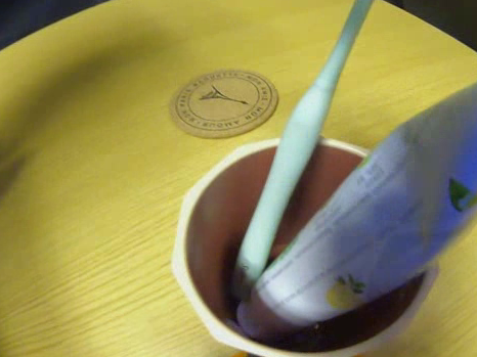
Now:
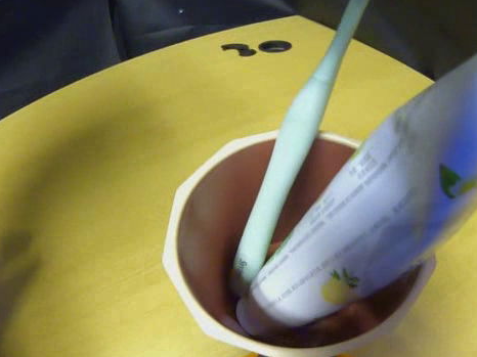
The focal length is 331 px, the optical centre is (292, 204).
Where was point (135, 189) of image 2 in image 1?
[109, 91]
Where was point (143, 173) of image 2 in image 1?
[118, 79]
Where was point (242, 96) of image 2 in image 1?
[220, 25]
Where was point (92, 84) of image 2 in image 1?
[81, 23]
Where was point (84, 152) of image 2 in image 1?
[67, 72]
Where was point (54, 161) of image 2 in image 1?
[40, 82]
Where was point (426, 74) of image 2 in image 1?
[397, 5]
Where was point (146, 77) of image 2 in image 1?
[131, 12]
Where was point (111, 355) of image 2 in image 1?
[61, 226]
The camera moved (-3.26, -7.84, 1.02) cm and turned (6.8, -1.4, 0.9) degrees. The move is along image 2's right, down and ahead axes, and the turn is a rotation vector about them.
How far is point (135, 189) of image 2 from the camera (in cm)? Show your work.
In image 1: (109, 91)
Lens distortion: too large to triangulate
Depth by eye ≈ 29.4 cm
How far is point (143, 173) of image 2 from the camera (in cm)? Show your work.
In image 1: (118, 79)
Lens distortion: too large to triangulate
Depth by eye ≈ 30.9 cm
